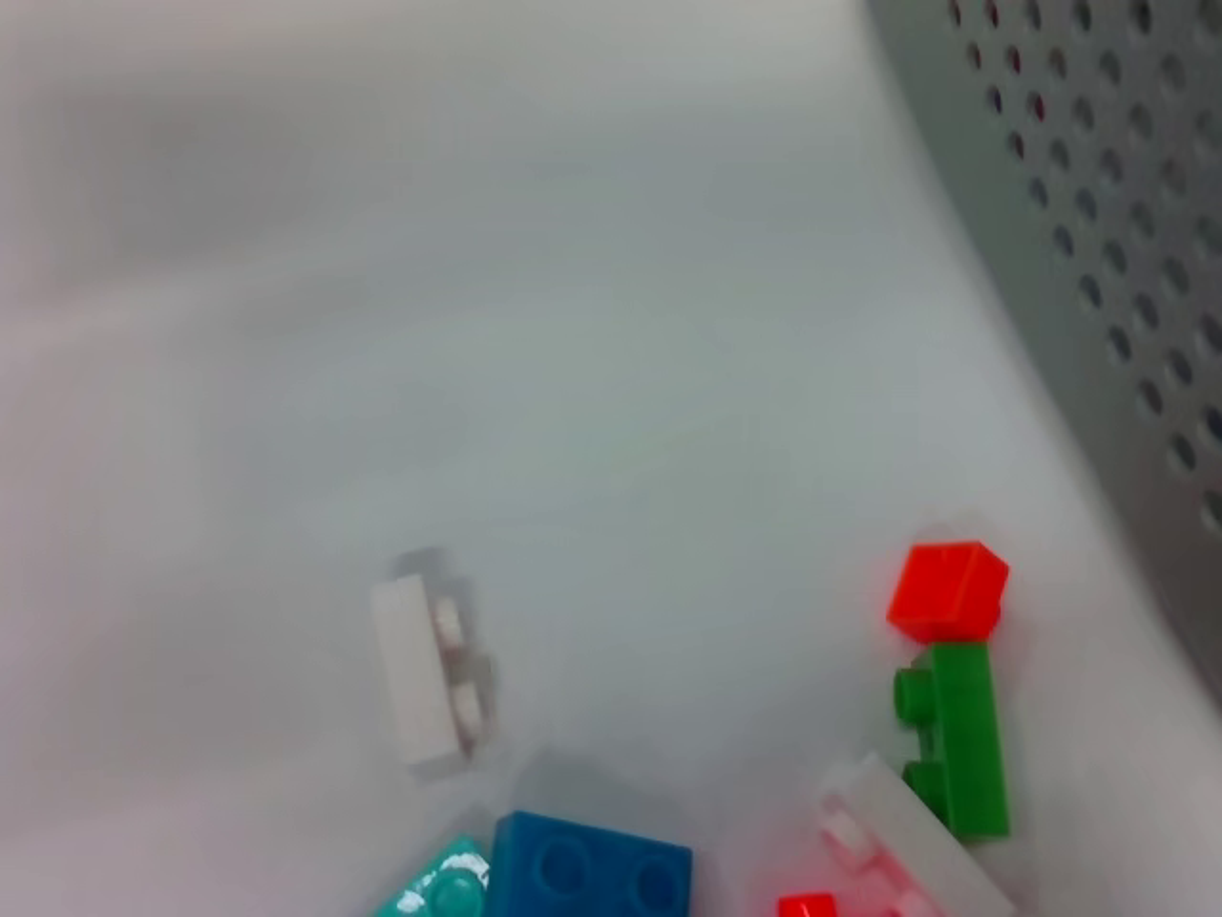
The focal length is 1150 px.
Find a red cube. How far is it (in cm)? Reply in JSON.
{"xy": [949, 591], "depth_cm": 20.1}
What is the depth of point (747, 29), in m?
0.26
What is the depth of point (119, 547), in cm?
21.5
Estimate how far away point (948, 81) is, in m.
0.22
